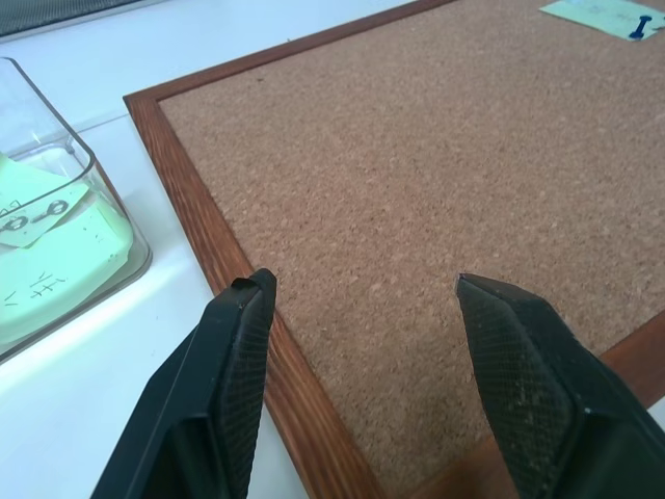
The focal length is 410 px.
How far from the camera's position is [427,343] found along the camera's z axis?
5.24 inches

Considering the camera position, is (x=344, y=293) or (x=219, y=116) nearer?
(x=344, y=293)

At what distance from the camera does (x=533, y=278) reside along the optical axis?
14.6 cm

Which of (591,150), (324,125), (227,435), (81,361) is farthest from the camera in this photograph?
(324,125)

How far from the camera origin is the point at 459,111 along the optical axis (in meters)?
0.216

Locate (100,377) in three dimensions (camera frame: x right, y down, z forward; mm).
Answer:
(-85, 46, 147)

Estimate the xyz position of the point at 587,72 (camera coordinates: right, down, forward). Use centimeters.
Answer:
(14.6, -10.4, 23.0)

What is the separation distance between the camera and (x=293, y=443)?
0.384 ft

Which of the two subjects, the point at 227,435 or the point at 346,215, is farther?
the point at 346,215

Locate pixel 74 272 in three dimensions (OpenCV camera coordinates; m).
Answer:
(-0.101, 0.008, 0.157)

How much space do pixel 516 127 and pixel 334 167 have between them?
0.095 meters

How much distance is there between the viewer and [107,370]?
149 mm

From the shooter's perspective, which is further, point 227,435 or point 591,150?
point 591,150

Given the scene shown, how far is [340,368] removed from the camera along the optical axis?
0.428 feet

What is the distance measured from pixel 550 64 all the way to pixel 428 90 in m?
0.077

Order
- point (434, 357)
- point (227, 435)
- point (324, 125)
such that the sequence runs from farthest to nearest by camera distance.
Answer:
1. point (324, 125)
2. point (434, 357)
3. point (227, 435)

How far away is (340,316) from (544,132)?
0.141 m

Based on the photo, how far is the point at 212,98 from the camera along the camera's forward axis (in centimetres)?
24.8

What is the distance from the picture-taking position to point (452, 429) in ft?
0.375

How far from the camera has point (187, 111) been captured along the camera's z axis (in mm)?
242

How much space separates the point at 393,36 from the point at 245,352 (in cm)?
27.5

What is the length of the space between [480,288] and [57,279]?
15.3 centimetres
